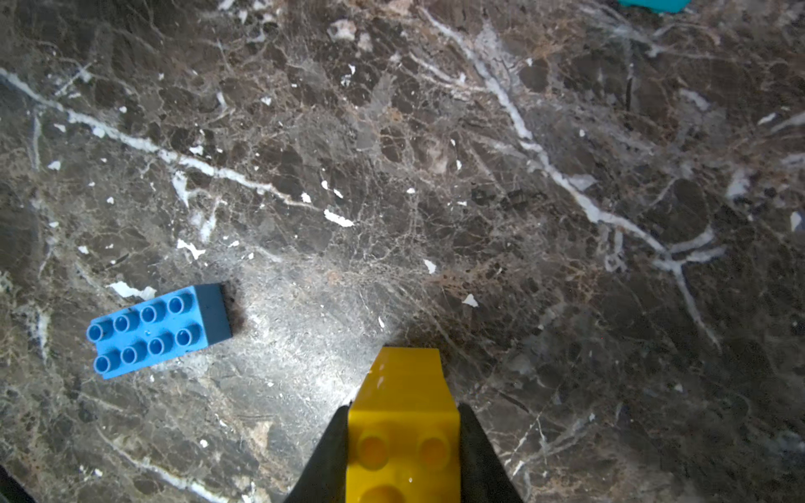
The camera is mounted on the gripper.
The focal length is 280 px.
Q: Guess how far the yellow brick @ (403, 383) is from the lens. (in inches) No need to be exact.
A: 4
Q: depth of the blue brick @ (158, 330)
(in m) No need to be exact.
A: 0.15
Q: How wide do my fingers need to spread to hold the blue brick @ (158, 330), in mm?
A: 31
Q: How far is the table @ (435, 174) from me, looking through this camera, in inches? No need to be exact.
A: 6
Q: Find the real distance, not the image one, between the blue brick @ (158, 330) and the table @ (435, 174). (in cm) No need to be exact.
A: 17
